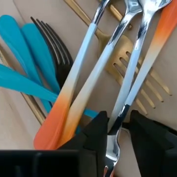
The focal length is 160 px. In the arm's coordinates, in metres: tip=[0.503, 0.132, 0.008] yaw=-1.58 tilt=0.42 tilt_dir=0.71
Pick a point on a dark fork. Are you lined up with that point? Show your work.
Dark fork: pixel (55, 46)
Where the gripper would land: (120, 116)
Offset right in the picture: about -0.049 m
Offset up in the picture: about 0.050 m
Picture right, in the arm's axes = (cos(yaw), sin(yaw)) = (cos(-1.58), sin(-1.58)) = (-0.009, -1.000)
Picture up, in the arm's axes = (-sin(yaw), cos(yaw)) = (1.000, -0.009)
Move = offset right * picture right + offset up * picture up = -0.049 * (-0.009, -1.000) + 0.050 * (1.000, -0.009) = (0.050, 0.049) m
Target = tip + move = (0.503, 0.132) + (0.050, 0.049) = (0.553, 0.181) m
Distance to move = sqrt(0.050^2 + 0.049^2) = 0.070 m
Lined up (within 0.02 m)? 0.070 >= 0.02, so no
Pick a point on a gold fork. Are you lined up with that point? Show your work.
Gold fork: pixel (123, 48)
Where the gripper would land: (120, 116)
Offset right in the picture: about 0.001 m
Offset up in the picture: about 0.048 m
Picture right, in the arm's axes = (cos(yaw), sin(yaw)) = (cos(-1.58), sin(-1.58)) = (-0.009, -1.000)
Picture up, in the arm's axes = (-sin(yaw), cos(yaw)) = (1.000, -0.009)
Move = offset right * picture right + offset up * picture up = 0.001 * (-0.009, -1.000) + 0.048 * (1.000, -0.009) = (0.048, -0.001) m
Target = tip + move = (0.503, 0.132) + (0.048, -0.001) = (0.551, 0.131) m
Distance to move = sqrt(0.048^2 + (-0.001)^2) = 0.048 m
Lined up (within 0.02 m)? 0.048 >= 0.02, so no
